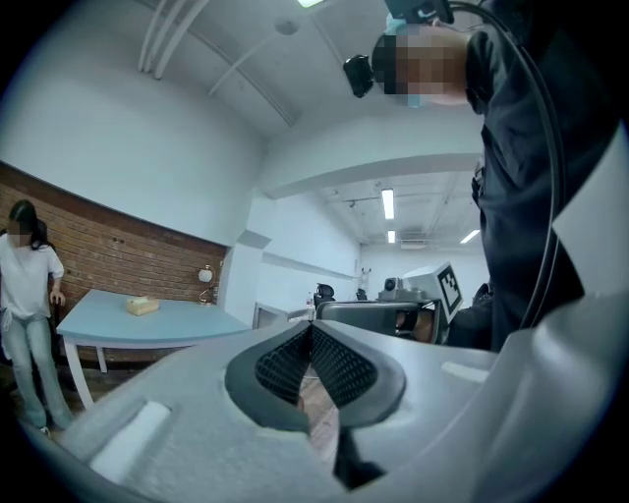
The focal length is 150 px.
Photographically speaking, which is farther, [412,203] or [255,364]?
[412,203]

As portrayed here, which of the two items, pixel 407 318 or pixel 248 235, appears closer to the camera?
pixel 407 318

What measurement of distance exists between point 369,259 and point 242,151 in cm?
580.0

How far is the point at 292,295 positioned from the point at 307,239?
115.3cm

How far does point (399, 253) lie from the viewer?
5539 millimetres

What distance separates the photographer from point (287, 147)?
1.72m

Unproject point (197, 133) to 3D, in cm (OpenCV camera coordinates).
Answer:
(-124.6, -128.2, 111.1)

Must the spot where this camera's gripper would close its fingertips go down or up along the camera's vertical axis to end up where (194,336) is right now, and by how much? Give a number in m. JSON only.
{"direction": "down", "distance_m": 0.474}

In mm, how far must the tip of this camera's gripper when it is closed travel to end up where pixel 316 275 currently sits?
3540

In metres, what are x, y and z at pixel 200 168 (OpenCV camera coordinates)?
(-1.178, -0.870, 1.229)

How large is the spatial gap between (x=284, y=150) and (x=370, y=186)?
1936mm

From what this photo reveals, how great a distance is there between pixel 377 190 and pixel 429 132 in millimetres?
2093

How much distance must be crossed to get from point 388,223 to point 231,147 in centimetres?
451.5

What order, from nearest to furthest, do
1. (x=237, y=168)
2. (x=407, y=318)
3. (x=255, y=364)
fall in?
(x=255, y=364), (x=407, y=318), (x=237, y=168)

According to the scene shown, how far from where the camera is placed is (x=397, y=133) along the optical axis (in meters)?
1.03

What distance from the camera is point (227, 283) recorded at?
59.66 inches

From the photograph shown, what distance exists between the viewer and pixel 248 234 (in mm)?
1615

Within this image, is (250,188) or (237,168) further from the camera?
(250,188)

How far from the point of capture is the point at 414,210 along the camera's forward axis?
353.1cm

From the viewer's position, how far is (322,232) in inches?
139.12

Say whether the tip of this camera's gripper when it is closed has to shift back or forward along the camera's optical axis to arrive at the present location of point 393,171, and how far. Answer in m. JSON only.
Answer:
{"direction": "forward", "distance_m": 1.053}

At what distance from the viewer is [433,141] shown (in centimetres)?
86.6

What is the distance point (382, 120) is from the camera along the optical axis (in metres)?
1.13

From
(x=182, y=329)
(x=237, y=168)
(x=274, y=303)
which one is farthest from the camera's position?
(x=274, y=303)

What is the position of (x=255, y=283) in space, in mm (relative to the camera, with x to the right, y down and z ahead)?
(-729, 423, 1818)

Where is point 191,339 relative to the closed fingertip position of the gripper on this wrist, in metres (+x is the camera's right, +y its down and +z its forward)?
(-0.734, 0.483, 0.557)

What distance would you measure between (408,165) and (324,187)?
856 millimetres
